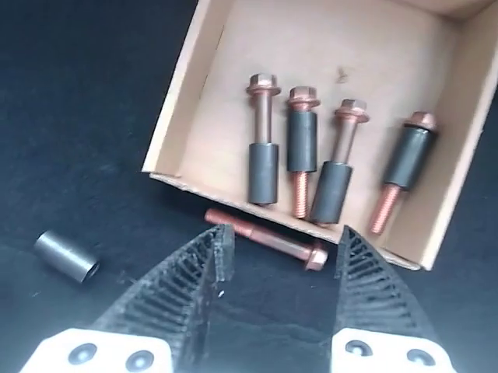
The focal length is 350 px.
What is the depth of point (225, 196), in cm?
19.1
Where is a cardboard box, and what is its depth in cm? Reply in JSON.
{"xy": [408, 56], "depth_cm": 20.6}
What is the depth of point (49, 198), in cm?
21.3
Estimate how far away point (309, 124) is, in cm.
19.8
